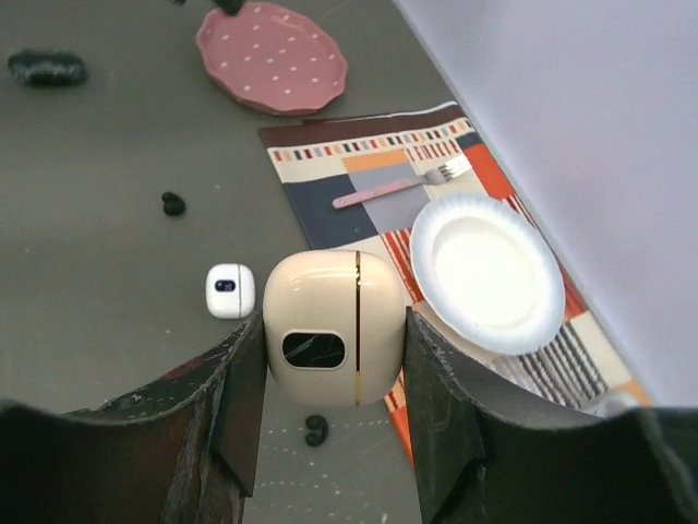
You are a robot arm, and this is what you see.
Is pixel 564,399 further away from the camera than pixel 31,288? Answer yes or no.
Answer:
yes
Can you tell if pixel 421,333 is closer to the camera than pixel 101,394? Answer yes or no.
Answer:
yes
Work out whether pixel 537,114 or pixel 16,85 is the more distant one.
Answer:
pixel 537,114
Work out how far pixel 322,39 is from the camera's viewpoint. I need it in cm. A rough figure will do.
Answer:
approx. 61 cm
